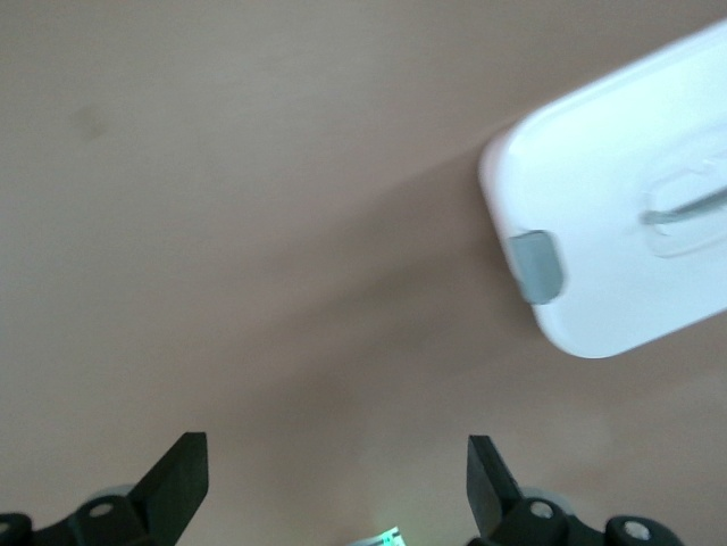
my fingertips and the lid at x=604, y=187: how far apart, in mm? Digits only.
312
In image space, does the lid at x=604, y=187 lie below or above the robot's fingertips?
above
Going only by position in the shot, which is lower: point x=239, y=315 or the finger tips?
the finger tips
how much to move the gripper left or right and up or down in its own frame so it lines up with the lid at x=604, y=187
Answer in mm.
204 to the right, then 119 up
